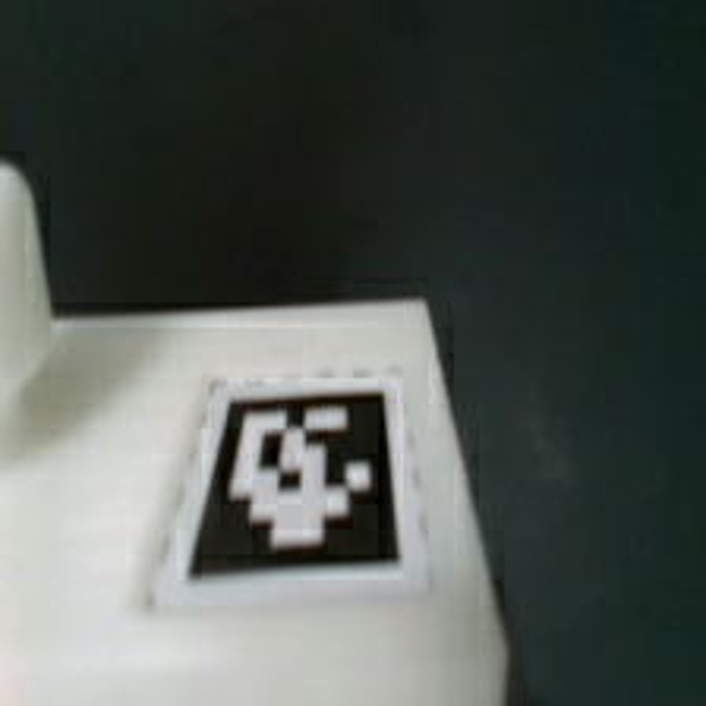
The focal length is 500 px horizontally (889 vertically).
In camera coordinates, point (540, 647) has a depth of 16.3 centimetres.
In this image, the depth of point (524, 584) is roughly 15.7 centimetres.
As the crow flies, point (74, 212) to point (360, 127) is 7.2 centimetres.
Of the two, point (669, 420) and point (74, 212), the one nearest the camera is point (74, 212).
